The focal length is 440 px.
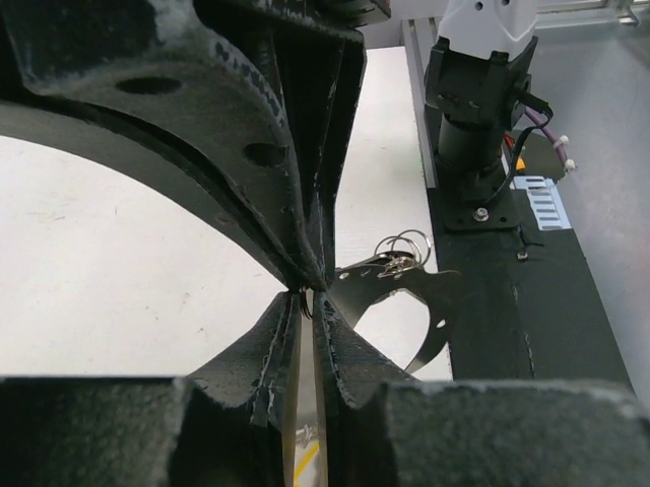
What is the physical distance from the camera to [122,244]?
45.7cm

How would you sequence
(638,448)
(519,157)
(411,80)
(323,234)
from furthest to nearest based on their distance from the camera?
1. (411,80)
2. (519,157)
3. (323,234)
4. (638,448)

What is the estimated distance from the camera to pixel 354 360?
0.088 meters

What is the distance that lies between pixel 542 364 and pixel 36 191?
1.874 feet

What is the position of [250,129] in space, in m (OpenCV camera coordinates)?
(-0.012, -0.019, 0.072)

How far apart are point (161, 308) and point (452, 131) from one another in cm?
32.0

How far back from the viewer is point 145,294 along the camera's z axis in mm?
417

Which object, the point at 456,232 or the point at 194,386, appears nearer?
the point at 194,386

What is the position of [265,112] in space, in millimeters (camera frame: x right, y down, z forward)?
(-9, -21, 69)

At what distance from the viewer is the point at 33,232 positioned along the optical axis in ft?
1.579

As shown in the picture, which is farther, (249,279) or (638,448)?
(249,279)

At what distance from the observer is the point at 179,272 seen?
1.406 feet

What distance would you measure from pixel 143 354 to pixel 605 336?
383mm

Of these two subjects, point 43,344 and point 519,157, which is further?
point 519,157

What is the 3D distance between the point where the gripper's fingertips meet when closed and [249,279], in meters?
0.275

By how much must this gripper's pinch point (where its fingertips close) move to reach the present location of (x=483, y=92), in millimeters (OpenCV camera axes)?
(135, -141, 210)

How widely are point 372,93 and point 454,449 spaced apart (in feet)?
1.887

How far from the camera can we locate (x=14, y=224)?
0.492 meters

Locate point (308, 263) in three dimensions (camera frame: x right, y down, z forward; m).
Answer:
(-0.005, 0.006, 0.126)

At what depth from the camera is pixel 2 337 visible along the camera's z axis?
0.405m

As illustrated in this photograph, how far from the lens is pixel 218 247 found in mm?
443

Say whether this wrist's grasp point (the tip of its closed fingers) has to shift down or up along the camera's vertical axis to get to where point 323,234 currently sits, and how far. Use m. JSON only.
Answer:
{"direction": "up", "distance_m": 0.022}

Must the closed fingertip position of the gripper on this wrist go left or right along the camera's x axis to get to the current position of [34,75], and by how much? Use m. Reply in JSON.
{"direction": "left", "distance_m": 0.025}

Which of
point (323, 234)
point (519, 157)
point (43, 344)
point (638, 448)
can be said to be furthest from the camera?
point (519, 157)

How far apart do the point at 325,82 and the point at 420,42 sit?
1.891ft

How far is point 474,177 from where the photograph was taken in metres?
0.445

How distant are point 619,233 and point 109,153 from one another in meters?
0.450
